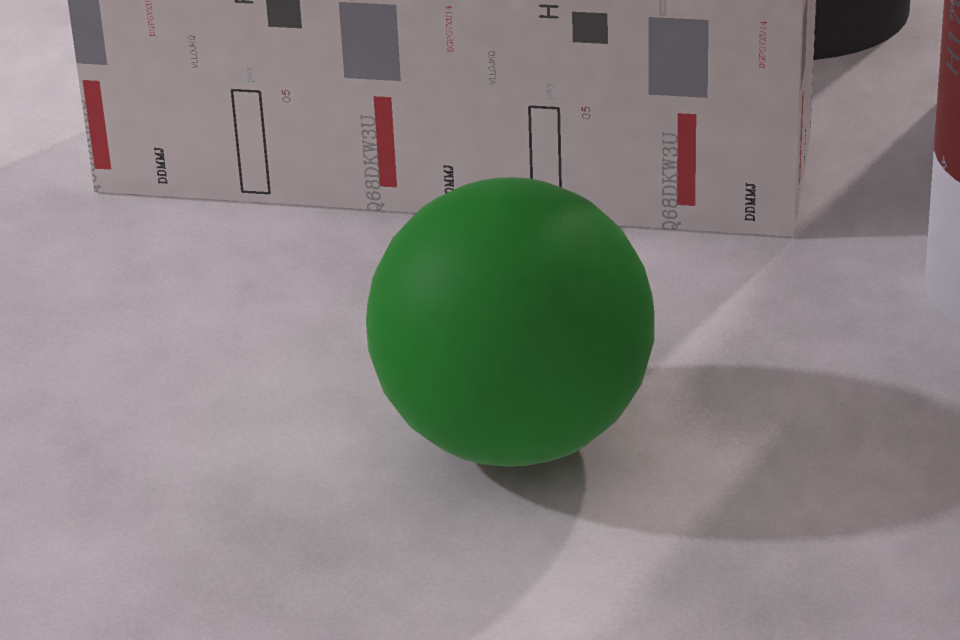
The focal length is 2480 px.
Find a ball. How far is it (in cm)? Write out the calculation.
Pixel: (510, 322)
Endpoints: (366, 321), (654, 321)
Span in pixels = 654 − 366 = 288 px
Actual span ≈ 6.5 cm
Depth = focal length × actual span / span in pixels = 2480 × 6.5 / 288 = 56.0 cm
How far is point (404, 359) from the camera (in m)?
0.551
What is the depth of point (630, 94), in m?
0.650
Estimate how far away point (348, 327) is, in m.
0.635
